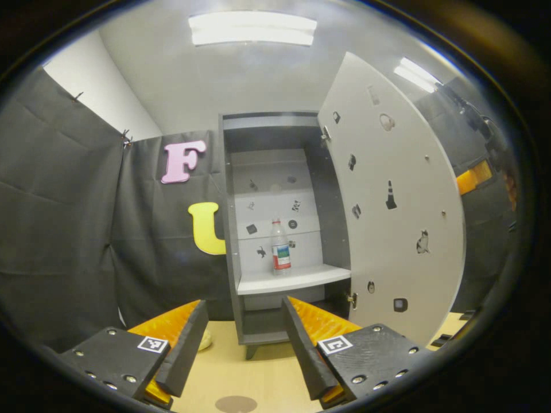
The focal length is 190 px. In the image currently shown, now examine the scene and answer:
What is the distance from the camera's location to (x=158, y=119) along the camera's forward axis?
79.71 inches

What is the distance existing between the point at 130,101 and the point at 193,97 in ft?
2.760

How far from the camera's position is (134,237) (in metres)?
0.801

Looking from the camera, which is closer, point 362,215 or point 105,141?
point 362,215

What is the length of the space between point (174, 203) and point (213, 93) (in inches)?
73.85

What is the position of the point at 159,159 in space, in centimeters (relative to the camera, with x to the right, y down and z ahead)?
(-76.6, -37.2, 99.6)

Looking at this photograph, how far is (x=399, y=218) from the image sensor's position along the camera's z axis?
33.0 centimetres

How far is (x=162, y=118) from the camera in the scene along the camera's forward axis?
203.7 cm

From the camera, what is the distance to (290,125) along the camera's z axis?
2.081 ft

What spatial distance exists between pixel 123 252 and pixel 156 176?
1.949 feet

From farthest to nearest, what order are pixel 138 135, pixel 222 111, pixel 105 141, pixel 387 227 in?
pixel 222 111, pixel 138 135, pixel 105 141, pixel 387 227

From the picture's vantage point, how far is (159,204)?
0.905 meters

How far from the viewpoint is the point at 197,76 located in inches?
56.92

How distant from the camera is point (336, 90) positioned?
45.1cm

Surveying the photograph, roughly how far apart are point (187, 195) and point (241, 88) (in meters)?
1.853

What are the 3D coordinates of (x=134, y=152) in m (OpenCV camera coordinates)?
(-1.006, -0.465, 0.966)

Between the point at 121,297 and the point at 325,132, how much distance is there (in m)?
1.447

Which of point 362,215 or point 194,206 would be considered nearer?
point 362,215

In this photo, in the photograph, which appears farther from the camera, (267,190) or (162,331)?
(267,190)

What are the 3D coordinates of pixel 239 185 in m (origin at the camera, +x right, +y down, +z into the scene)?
(-0.172, -0.114, 0.846)

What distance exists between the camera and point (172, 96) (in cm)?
164.6

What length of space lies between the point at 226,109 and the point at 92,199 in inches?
86.88

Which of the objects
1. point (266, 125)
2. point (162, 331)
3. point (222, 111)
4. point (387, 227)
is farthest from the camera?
point (222, 111)
